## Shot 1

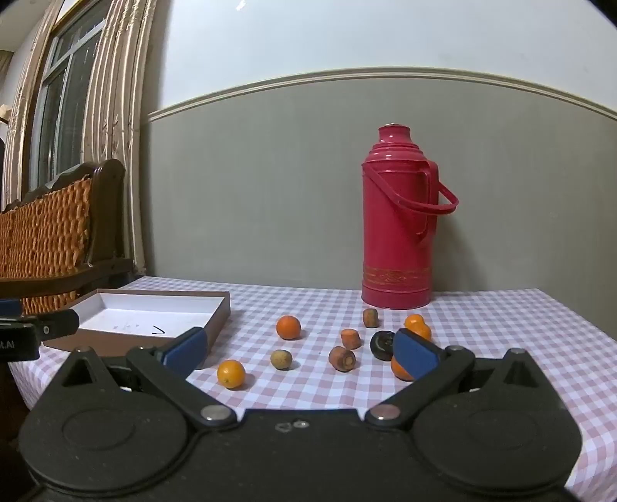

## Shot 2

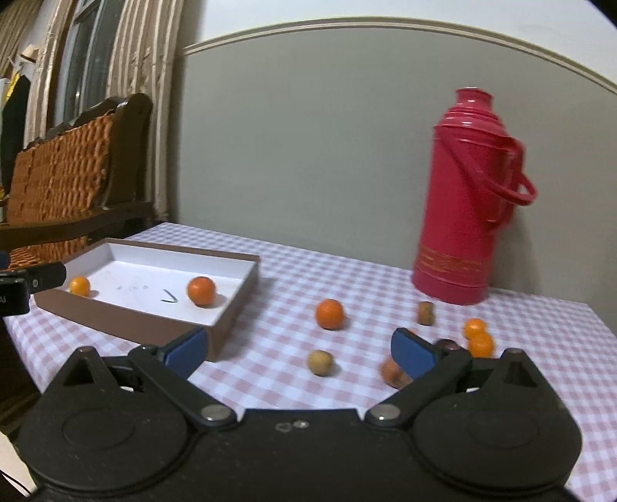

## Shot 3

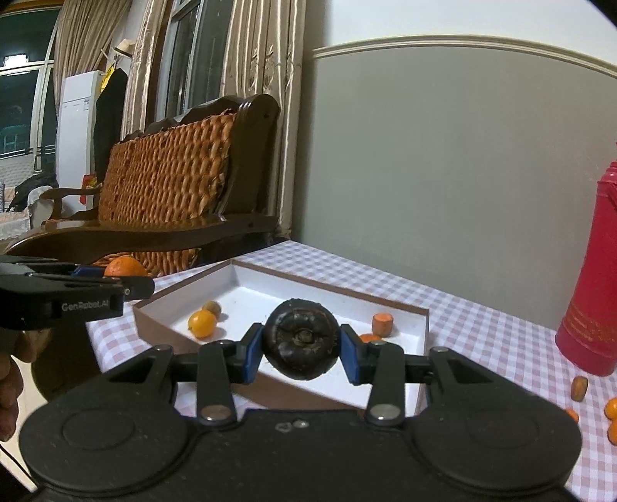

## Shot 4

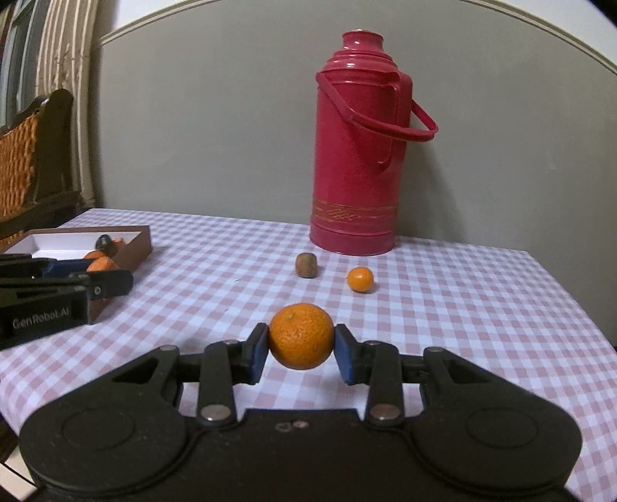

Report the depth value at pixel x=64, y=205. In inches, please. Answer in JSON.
{"estimate_in": 24.1}
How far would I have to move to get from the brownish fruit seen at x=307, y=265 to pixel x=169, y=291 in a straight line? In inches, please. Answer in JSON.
{"estimate_in": 7.2}
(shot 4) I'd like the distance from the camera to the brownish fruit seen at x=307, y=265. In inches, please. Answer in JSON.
{"estimate_in": 14.8}
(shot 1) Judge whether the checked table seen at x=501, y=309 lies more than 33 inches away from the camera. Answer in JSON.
{"estimate": false}
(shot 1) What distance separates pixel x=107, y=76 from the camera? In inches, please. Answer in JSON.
{"estimate_in": 29.2}
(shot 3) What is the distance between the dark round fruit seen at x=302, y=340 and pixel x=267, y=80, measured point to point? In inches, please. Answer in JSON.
{"estimate_in": 32.3}
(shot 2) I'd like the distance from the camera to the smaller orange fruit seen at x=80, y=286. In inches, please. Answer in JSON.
{"estimate_in": 13.1}
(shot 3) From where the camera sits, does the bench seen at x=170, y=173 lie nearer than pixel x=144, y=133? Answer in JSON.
{"estimate": true}
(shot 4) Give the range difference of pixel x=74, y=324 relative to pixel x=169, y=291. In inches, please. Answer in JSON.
{"estimate_in": -9.1}
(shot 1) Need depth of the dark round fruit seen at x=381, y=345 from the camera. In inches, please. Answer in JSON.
{"estimate_in": 14.3}
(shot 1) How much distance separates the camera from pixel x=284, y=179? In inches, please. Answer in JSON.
{"estimate_in": 28.6}
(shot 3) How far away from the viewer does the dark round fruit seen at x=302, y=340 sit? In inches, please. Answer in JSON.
{"estimate_in": 5.1}
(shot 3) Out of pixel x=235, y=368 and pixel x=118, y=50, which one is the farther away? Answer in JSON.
{"estimate": "pixel x=118, y=50"}
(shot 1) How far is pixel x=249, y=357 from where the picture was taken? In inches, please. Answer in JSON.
{"estimate_in": 15.2}
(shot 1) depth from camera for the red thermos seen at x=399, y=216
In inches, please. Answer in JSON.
{"estimate_in": 20.2}
